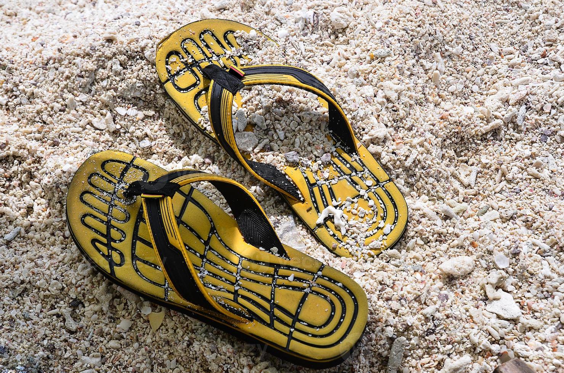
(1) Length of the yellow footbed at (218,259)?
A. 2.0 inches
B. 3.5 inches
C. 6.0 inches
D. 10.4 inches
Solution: D.
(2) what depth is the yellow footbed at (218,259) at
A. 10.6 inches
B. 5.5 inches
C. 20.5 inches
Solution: C.
